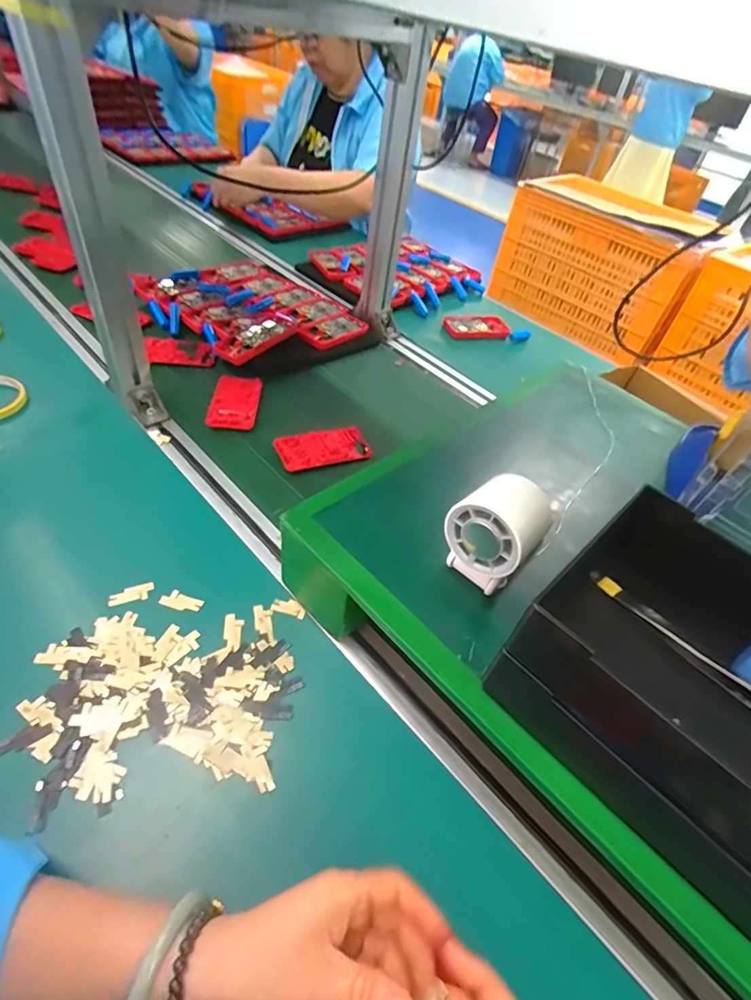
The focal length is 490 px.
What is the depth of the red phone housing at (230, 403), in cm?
70.7
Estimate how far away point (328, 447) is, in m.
0.66
